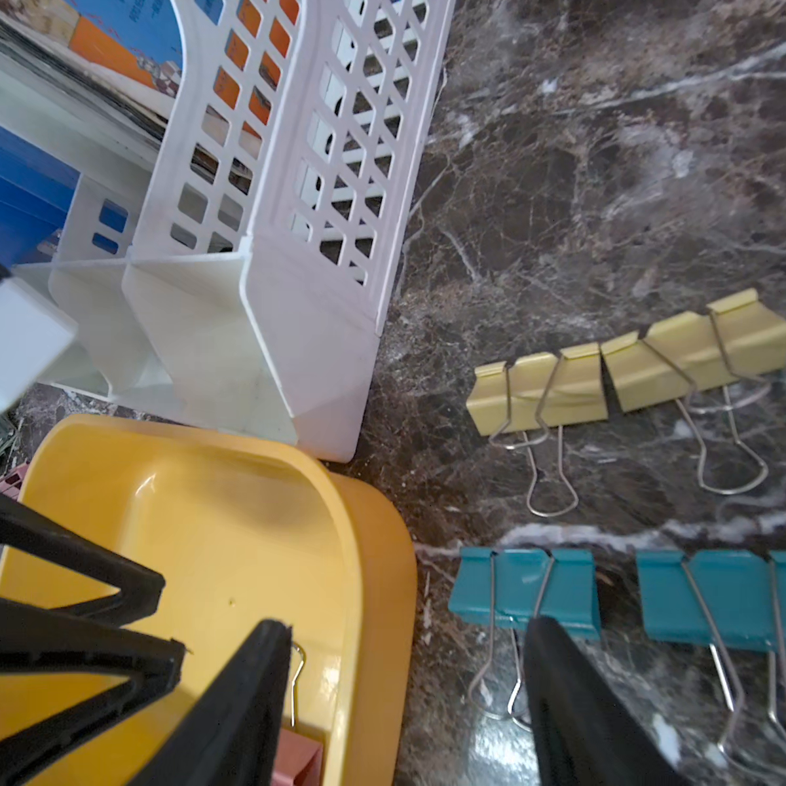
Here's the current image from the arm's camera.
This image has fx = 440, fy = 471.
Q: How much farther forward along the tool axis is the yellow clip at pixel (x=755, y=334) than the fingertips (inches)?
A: Around 2.7 in
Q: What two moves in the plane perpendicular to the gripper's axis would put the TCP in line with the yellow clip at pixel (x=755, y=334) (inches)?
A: Right by 4.3 in; up by 1.7 in
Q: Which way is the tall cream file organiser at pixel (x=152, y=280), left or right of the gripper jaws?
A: Left
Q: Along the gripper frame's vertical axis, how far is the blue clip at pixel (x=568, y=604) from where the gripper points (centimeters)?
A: Down by 3.7 cm
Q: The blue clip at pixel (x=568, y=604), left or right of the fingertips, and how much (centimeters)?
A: Right by 5.6 cm
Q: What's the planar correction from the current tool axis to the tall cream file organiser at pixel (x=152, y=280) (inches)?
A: Left by 4.6 in; up by 1.6 in
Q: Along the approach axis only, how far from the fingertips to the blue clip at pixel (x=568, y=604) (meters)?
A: Around 0.041 m
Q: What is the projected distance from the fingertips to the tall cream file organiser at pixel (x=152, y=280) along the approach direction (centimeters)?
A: Around 14.3 cm
